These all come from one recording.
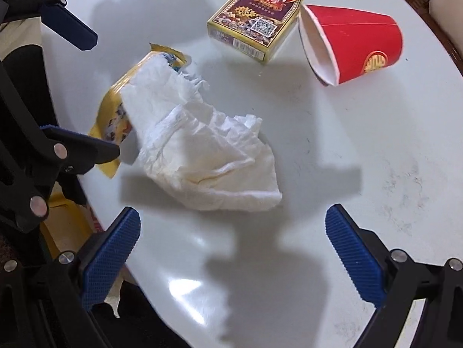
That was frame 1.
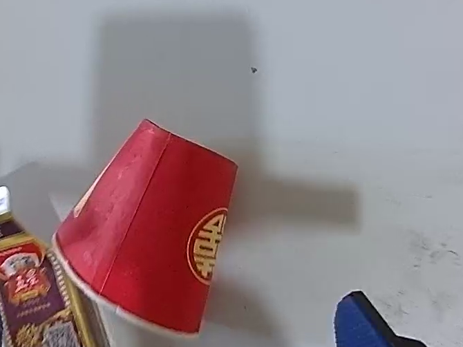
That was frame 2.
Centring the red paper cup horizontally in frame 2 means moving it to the right.
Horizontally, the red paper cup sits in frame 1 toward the right.
